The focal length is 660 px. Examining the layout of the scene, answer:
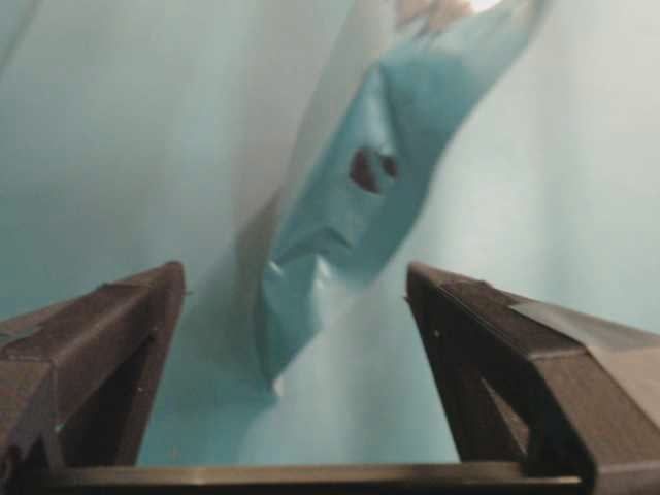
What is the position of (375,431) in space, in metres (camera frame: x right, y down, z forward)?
(0.017, 0.055, 0.190)

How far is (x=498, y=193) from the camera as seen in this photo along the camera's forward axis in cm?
24.4

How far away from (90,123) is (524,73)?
0.182 metres

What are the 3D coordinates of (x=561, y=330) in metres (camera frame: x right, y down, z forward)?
(0.034, 0.012, 0.091)

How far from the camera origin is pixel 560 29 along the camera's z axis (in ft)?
1.017

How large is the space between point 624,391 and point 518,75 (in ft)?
0.767

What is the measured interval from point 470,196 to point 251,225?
0.270 feet

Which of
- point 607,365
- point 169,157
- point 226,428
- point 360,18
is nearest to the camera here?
point 607,365

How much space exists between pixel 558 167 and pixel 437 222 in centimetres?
6.3

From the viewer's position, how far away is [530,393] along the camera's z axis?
0.082m

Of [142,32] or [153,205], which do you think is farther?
[142,32]

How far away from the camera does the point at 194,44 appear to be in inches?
10.27

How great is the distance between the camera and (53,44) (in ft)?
0.813

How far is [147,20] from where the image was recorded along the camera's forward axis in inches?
10.41

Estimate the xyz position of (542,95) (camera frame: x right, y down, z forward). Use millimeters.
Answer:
(96, -63, 280)

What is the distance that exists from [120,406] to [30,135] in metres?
0.140

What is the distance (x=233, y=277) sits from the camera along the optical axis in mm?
206

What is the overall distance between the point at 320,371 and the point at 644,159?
168 millimetres

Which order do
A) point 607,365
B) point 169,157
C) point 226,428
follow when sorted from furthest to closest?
point 169,157 → point 226,428 → point 607,365

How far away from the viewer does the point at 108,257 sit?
0.661 ft

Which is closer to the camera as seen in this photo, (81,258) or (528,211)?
(81,258)

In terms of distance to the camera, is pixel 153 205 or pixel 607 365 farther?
pixel 153 205

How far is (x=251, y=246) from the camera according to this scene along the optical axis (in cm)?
21.4
